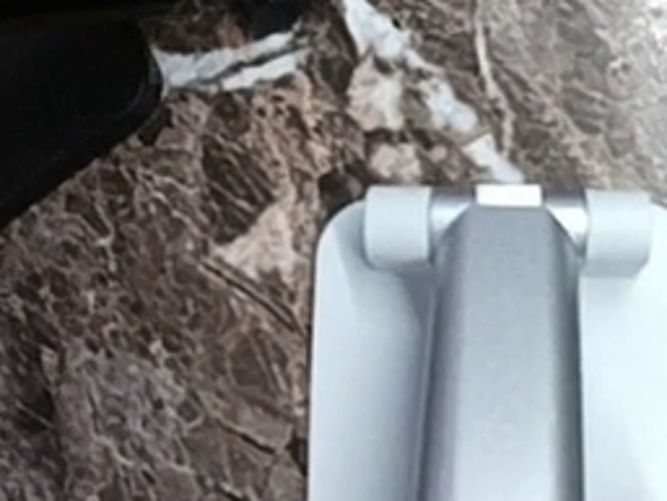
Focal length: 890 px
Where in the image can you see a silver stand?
504,481
